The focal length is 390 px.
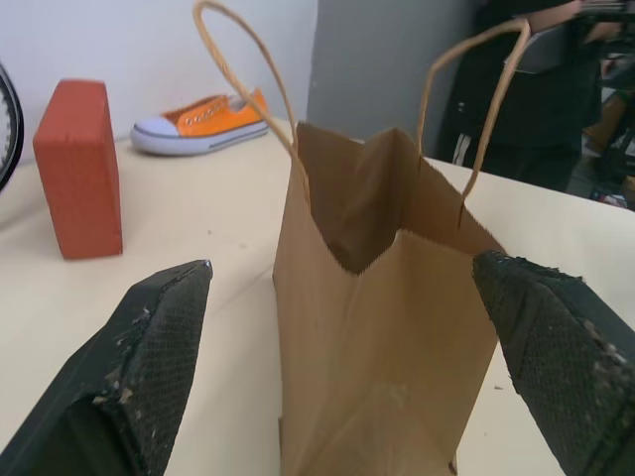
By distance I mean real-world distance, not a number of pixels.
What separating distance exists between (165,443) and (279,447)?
184 millimetres

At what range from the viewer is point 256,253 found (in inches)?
15.78

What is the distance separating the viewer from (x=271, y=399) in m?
0.263

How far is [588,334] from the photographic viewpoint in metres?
0.062

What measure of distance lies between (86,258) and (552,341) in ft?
1.294

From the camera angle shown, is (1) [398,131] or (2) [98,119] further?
(2) [98,119]

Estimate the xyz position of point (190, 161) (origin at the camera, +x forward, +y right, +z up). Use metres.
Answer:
(0.588, -0.191, 0.120)

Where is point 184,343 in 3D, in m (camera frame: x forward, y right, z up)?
(0.080, -0.027, -0.021)

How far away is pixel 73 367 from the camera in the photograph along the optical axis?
0.060 meters

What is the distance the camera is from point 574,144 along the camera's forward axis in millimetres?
922

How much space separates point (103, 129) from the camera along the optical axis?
1.159 ft

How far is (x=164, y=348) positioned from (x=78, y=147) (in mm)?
321

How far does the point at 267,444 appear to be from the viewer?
233 millimetres

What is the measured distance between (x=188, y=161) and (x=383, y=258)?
51.6 cm

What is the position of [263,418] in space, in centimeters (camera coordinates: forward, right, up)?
(25.0, -3.5, -11.5)

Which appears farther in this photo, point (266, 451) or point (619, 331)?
point (266, 451)

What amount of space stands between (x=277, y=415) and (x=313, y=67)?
907mm

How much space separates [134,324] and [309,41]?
3.245 ft

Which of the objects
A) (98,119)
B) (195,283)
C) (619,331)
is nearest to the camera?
(619,331)

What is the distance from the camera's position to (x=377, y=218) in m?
0.305

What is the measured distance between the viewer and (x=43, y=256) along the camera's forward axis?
0.363 meters

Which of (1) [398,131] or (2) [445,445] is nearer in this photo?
(2) [445,445]

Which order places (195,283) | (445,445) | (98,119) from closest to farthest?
(195,283) → (445,445) → (98,119)
